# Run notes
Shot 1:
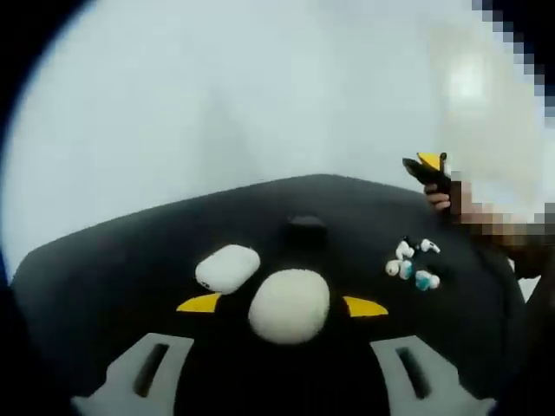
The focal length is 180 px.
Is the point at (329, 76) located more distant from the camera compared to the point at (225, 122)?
yes
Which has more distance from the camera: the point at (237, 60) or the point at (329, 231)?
the point at (237, 60)
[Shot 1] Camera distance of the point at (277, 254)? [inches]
roughly 8.0 in
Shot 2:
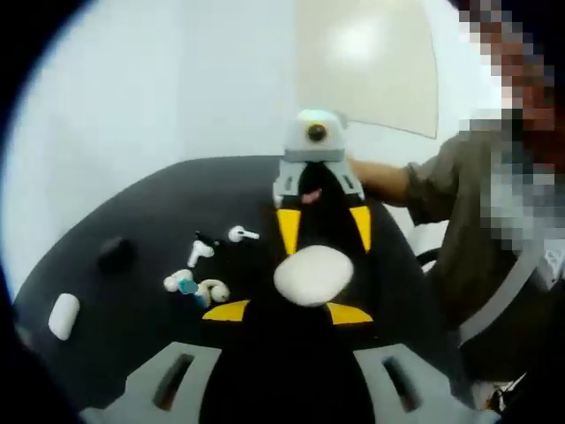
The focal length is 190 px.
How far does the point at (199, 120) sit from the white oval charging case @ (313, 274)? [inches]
roughly 31.0 in
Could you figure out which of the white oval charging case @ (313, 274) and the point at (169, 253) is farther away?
the point at (169, 253)
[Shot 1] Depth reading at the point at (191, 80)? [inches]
roughly 12.9 in
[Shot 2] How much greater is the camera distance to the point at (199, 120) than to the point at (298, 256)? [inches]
roughly 19.6 in
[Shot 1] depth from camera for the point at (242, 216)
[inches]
roughly 12.4 in
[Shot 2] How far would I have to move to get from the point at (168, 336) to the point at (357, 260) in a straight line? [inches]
roughly 7.3 in
